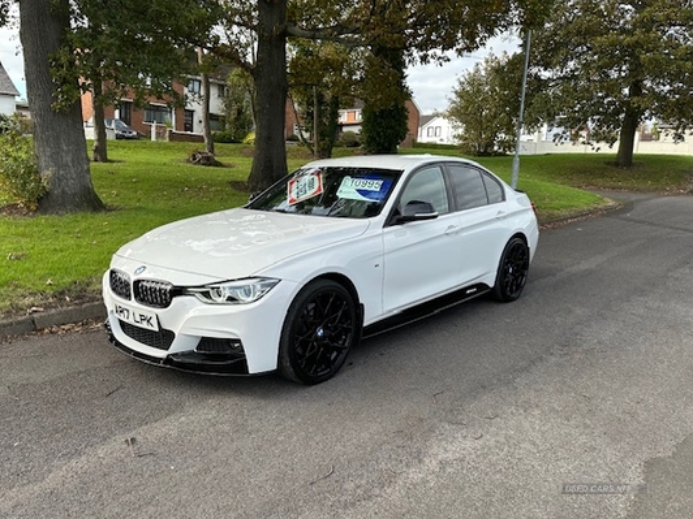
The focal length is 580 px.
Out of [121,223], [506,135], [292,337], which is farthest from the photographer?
[506,135]

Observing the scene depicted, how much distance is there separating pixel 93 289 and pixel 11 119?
5407 mm

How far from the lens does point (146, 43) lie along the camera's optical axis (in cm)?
810

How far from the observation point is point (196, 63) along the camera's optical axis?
9792mm

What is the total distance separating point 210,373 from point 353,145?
38.5m

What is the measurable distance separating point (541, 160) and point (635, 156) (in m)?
5.25

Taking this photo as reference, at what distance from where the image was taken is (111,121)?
41.7 m

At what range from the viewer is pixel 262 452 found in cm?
319

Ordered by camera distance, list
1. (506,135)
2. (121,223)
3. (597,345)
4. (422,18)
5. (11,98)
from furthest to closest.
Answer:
1. (11,98)
2. (506,135)
3. (422,18)
4. (121,223)
5. (597,345)

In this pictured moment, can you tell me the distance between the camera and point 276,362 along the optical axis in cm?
377

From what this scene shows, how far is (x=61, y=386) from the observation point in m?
3.91

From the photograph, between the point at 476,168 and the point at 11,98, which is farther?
the point at 11,98

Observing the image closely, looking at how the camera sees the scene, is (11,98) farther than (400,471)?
Yes

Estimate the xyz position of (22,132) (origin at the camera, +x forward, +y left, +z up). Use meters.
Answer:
(9.84, 5.56, 2.19)

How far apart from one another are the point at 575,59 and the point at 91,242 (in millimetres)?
23416

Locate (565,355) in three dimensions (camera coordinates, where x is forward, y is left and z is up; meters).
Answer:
(4.82, -1.81, -0.80)

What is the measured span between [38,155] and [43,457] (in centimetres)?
674

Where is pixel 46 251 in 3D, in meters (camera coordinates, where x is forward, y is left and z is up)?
(6.64, 3.48, 0.09)

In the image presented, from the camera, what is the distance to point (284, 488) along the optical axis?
2876 mm

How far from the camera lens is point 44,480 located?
288 cm

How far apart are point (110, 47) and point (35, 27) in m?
1.51

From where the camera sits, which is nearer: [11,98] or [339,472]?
[339,472]

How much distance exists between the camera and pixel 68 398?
147 inches
